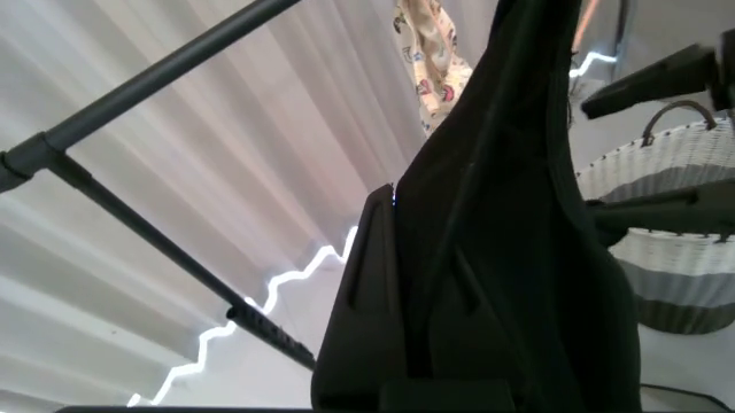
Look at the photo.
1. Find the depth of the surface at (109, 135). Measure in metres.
~1.005 m.
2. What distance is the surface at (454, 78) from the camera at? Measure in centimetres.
~60.6 cm.
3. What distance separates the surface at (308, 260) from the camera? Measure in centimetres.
~162.7 cm.
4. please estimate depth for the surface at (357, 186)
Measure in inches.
~60.0 in.
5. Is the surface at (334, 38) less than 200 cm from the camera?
Yes.
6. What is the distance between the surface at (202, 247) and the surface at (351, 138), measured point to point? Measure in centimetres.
~66.3 cm.
